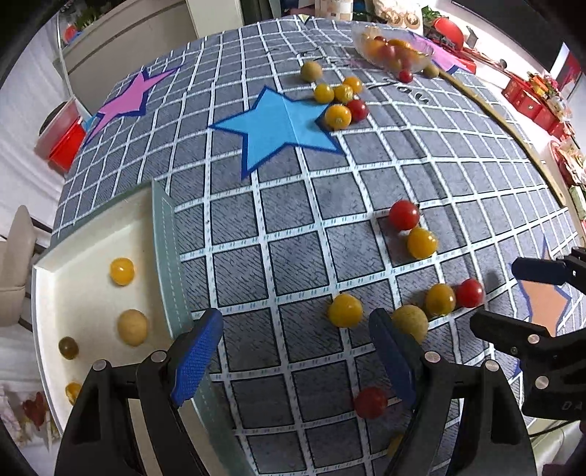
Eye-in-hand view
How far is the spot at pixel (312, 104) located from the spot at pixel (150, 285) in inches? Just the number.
8.8
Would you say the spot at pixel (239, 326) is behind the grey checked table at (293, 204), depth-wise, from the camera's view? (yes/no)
no
